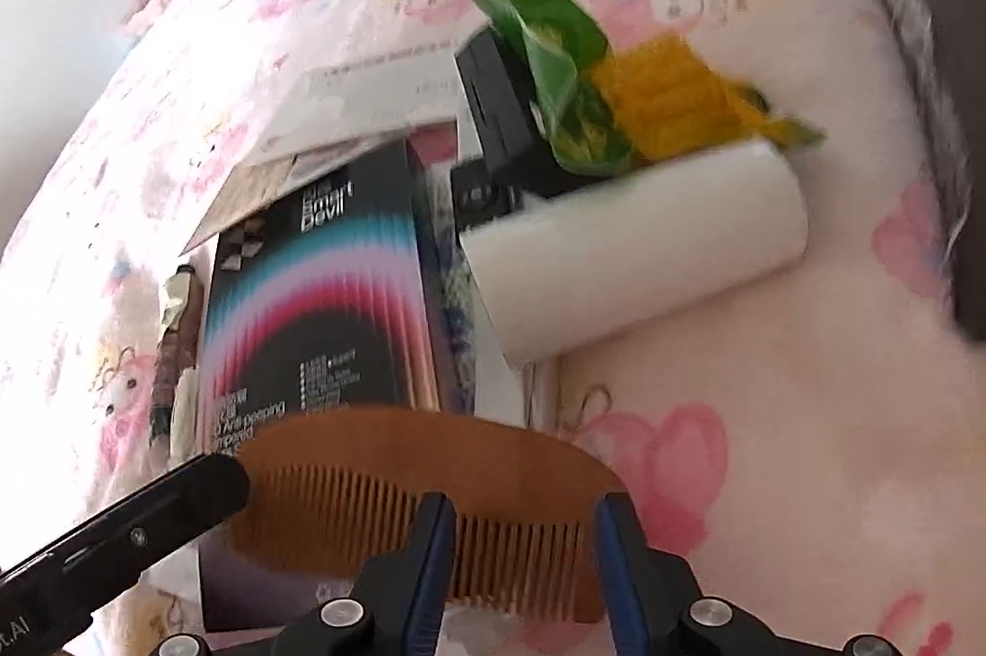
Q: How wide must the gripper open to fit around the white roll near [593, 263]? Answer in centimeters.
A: 4 centimeters
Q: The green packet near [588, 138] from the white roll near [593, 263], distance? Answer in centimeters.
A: Roughly 4 centimeters.
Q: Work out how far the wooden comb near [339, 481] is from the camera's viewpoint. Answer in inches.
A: Close to 6 inches.
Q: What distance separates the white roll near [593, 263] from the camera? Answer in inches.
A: I'd say 6 inches.
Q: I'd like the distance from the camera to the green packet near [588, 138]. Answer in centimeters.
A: Looks like 15 centimeters.
